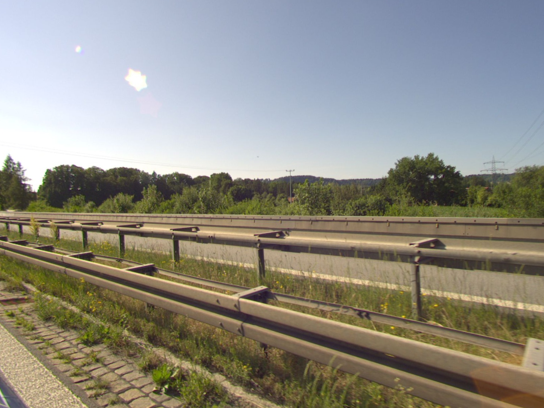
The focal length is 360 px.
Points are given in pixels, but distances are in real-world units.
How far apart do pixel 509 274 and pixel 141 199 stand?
3779 cm

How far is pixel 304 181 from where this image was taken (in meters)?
21.2

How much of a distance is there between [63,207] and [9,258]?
57424 mm

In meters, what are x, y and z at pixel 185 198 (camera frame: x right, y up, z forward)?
(-7.41, 0.48, 30.53)

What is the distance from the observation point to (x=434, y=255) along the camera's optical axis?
9.98ft

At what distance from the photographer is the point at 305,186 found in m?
21.5

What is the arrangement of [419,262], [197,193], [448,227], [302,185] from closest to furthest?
[419,262], [448,227], [302,185], [197,193]

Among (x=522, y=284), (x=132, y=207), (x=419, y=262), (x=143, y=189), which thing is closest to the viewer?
(x=522, y=284)

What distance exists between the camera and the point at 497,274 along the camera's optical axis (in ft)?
10.2

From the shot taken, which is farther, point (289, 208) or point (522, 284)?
point (289, 208)

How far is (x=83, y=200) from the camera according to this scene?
52.6 meters

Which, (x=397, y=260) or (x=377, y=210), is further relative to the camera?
(x=377, y=210)

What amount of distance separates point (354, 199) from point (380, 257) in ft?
54.3

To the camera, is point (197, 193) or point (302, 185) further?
point (197, 193)

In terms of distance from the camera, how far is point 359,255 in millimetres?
4012

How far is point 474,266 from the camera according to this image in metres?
3.23

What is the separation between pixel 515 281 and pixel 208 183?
26.6m

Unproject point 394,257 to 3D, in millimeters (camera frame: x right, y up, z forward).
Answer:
(1270, -534, 3671)

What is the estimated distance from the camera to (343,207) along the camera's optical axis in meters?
19.6

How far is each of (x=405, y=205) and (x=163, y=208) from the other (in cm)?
2167

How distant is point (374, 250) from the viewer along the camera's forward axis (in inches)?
134

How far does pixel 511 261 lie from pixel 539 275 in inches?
18.0

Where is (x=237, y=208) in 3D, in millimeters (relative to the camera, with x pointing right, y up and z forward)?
(-2515, -293, 26293)
